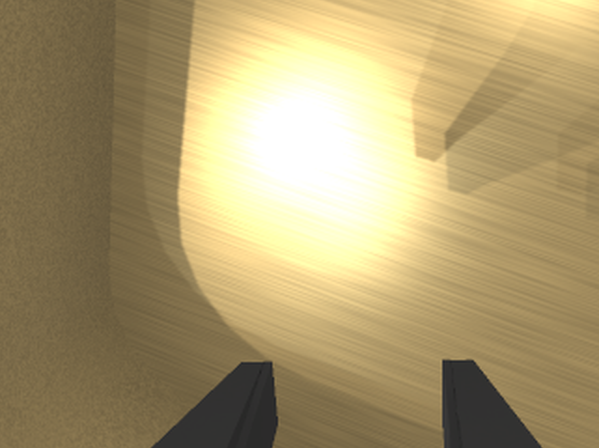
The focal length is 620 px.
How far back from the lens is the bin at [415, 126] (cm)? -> 15.3 centimeters.
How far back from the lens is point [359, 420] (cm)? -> 21.3 centimeters.
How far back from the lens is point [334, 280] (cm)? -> 18.7 centimeters.
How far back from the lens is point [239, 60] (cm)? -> 16.3 centimeters.
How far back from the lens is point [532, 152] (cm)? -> 14.4 centimeters.
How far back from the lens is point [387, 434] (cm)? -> 21.1 centimeters.
